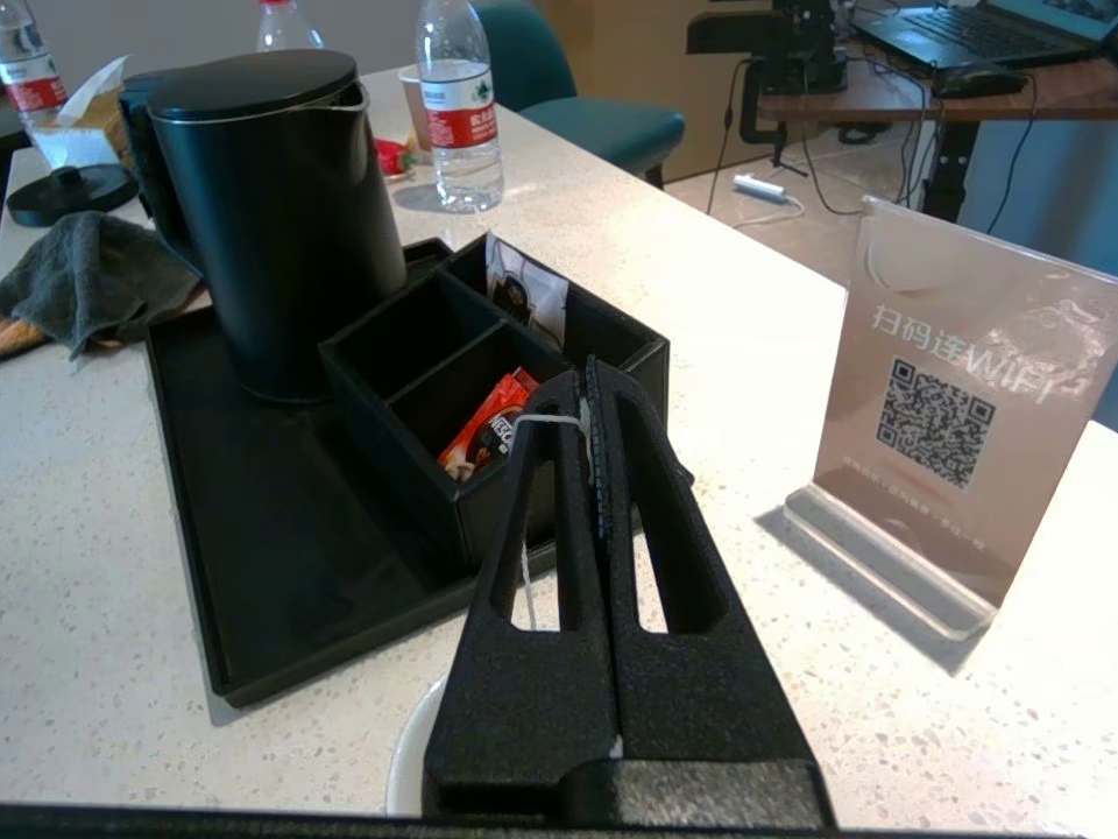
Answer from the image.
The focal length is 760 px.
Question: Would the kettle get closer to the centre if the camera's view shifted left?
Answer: yes

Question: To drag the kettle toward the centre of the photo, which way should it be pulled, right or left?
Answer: right

